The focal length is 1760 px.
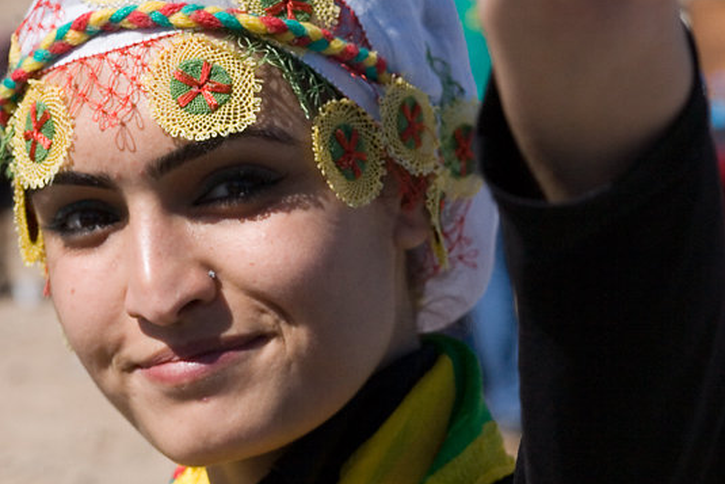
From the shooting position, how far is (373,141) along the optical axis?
158cm

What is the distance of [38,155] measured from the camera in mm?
1633

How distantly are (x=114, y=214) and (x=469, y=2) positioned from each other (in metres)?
2.99

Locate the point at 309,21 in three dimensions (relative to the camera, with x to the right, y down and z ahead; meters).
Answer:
(-0.05, -0.20, 1.57)

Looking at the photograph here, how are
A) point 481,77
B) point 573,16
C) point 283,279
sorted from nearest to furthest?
point 573,16 → point 283,279 → point 481,77

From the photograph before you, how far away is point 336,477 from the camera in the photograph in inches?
64.5

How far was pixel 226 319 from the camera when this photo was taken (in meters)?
1.50

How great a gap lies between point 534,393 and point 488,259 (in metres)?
0.68

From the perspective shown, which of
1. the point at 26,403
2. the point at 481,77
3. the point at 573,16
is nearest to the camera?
the point at 573,16

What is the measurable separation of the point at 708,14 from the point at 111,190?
19.2ft

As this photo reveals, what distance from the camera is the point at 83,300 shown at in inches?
62.8

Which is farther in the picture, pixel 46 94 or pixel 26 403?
pixel 26 403

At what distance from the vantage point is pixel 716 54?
7316 mm

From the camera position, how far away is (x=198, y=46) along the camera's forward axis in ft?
5.15

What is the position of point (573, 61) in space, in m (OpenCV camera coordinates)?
(0.12, -0.11, 1.04)

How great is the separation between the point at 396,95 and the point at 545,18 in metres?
0.58

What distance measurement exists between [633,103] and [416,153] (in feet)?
1.88

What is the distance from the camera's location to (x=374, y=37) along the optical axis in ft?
5.29

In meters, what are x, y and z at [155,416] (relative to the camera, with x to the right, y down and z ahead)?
(-0.18, 0.15, 1.55)

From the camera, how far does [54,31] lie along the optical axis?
1655mm

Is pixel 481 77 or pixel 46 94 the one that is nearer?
pixel 46 94

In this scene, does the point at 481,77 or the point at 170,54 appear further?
the point at 481,77

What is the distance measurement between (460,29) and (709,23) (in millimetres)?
5638
